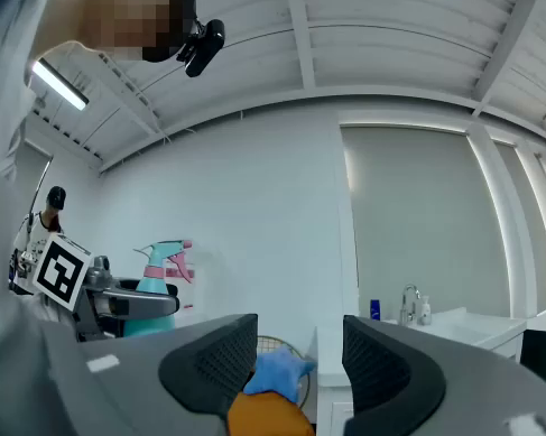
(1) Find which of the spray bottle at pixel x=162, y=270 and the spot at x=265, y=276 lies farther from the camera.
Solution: The spot at x=265, y=276
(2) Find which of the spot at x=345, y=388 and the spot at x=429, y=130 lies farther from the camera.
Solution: The spot at x=429, y=130
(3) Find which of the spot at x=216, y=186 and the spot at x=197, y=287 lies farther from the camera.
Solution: The spot at x=216, y=186
